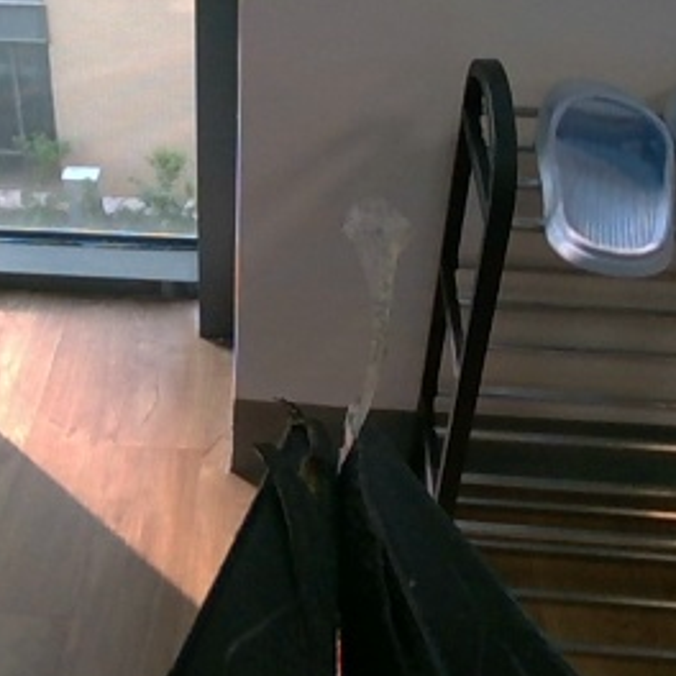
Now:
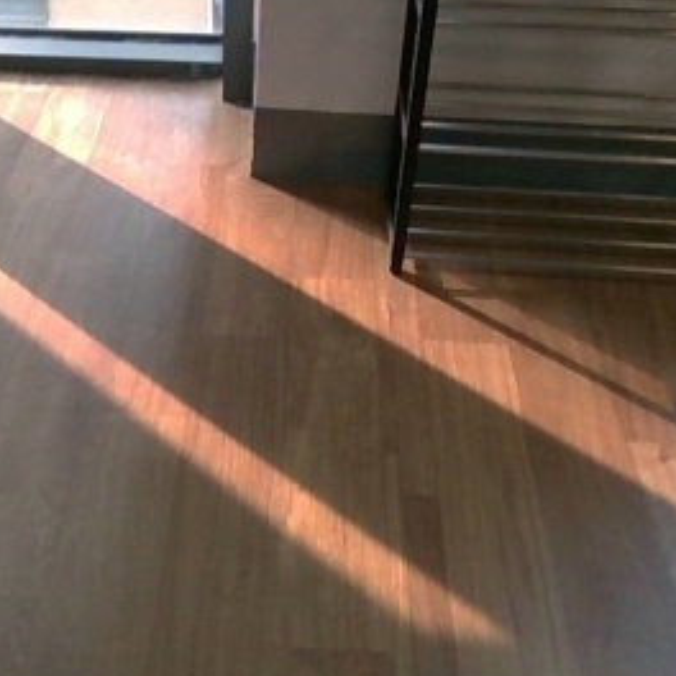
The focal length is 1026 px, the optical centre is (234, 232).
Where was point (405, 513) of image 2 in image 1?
hidden
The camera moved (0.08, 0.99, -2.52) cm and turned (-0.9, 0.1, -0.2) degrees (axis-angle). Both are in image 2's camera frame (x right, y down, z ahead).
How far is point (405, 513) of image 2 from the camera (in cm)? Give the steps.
In image 1: hidden, so can't triangulate
Depth ≈ 97.0 cm
